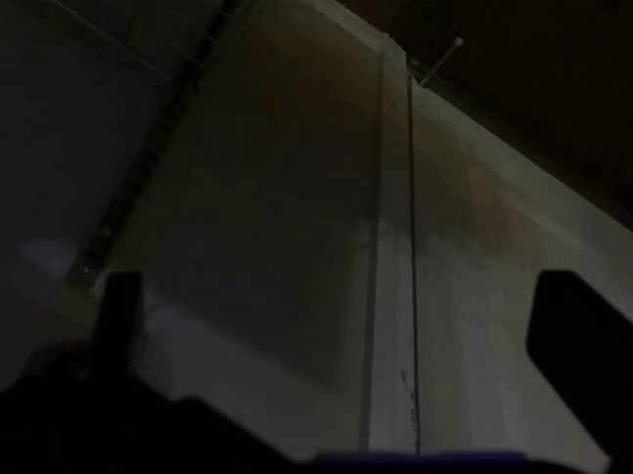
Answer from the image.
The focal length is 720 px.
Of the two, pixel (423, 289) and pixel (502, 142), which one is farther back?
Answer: pixel (502, 142)
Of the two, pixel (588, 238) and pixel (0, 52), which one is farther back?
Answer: pixel (588, 238)
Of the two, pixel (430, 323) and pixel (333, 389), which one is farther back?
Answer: pixel (430, 323)
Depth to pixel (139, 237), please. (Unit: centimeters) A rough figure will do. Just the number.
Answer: 59
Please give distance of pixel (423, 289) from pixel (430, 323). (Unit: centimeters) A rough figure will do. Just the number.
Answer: 5
